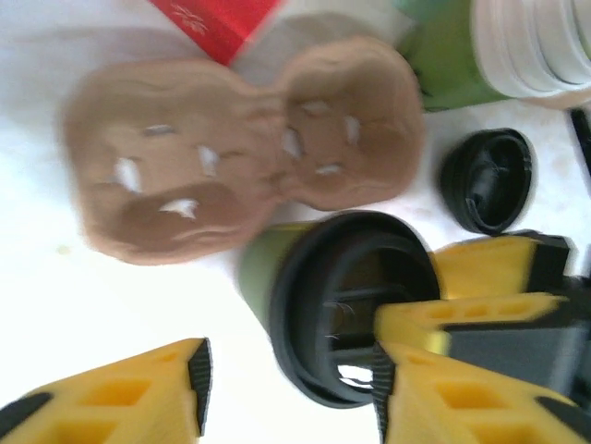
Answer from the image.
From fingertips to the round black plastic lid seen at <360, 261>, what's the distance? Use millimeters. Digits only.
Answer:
74
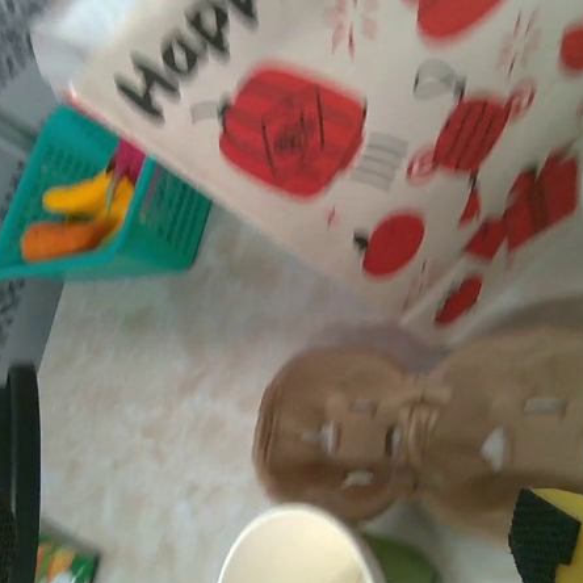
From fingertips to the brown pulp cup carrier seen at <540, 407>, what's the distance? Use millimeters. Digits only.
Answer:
237
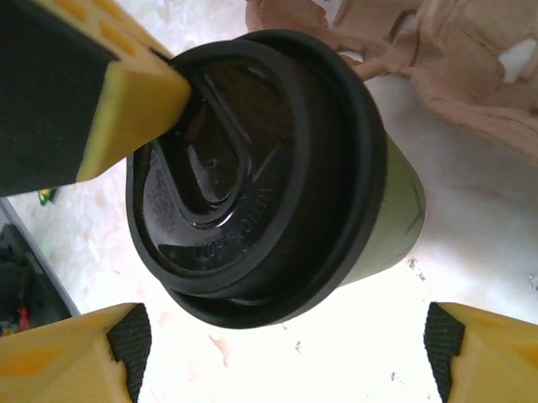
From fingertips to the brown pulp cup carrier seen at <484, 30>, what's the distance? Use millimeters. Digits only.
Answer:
155
